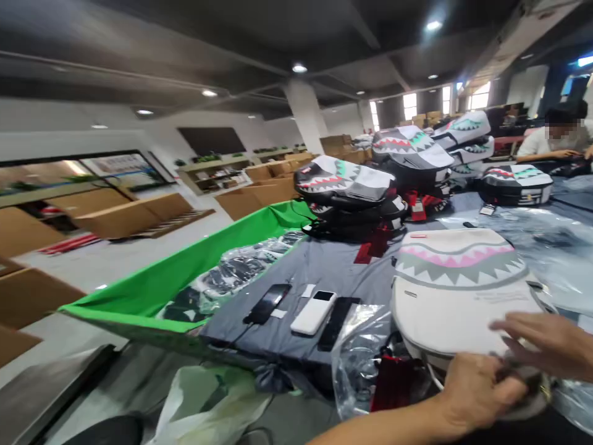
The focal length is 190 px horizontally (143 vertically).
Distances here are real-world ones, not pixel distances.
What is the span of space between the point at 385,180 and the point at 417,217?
304mm

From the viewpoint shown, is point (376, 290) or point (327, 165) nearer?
point (376, 290)

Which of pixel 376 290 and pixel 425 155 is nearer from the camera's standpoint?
pixel 376 290

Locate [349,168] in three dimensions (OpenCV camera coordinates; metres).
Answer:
(0.255, -0.354, 0.941)

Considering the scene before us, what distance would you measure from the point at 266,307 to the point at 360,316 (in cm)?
32.2

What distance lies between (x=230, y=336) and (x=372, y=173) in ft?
3.151

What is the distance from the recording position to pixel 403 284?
0.429 m

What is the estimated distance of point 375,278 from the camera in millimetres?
620

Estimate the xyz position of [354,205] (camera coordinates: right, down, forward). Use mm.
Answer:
(251, -100, 847)

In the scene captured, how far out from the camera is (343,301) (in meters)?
0.563

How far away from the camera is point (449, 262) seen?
0.416m

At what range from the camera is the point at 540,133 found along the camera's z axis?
36.94 inches

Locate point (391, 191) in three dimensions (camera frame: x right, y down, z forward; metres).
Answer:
(0.393, -0.178, 0.757)

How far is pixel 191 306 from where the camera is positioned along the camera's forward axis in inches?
74.10

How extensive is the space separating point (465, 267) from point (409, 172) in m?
0.707

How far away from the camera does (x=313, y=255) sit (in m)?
0.883

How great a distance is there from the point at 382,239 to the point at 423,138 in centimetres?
77.5

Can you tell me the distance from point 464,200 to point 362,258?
0.835 m

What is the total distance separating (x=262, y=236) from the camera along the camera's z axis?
115.09 inches

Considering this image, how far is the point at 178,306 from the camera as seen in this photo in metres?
1.999
